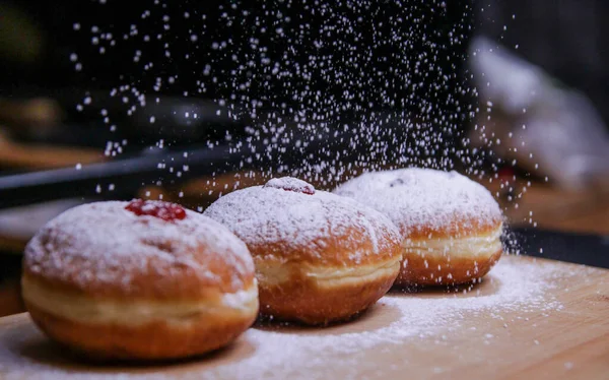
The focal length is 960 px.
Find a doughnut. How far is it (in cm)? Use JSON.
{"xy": [139, 280], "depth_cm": 33.5}
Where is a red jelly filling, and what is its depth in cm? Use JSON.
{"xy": [156, 209], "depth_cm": 36.7}
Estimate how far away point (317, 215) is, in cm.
41.0
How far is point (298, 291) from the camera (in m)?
0.395
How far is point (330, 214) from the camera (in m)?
0.413
